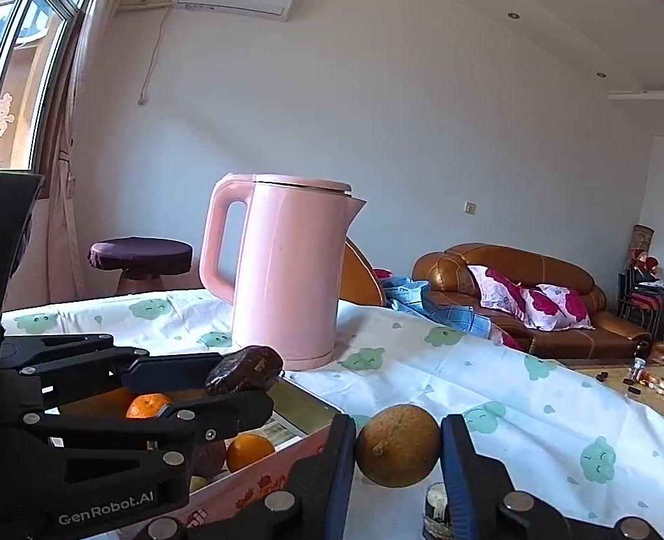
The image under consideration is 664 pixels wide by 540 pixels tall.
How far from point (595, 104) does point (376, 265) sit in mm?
2898

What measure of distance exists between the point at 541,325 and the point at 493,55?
88.55 inches

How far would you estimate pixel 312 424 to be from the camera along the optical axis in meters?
0.324

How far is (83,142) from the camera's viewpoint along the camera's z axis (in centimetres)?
210.9

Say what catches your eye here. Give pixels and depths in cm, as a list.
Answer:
- tan round fruit (398, 454): 10.0 cm

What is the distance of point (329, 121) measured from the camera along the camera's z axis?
2.556 m

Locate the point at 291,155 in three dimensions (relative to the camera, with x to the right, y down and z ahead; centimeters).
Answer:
(-28.1, -76.3, 253.5)

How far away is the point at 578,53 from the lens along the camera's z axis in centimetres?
268.1

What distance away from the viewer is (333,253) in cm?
47.7

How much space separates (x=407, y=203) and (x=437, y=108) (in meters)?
0.790

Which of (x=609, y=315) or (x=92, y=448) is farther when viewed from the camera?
(x=609, y=315)

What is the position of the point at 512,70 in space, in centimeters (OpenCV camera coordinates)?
(145.3, -178.7, 281.5)

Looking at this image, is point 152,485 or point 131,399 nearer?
point 152,485

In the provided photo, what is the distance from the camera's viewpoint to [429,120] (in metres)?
2.737

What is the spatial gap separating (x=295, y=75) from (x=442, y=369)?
97.25 inches

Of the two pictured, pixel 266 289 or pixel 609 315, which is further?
pixel 609 315

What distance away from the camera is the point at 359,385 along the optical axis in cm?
44.1

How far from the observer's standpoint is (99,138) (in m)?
2.144
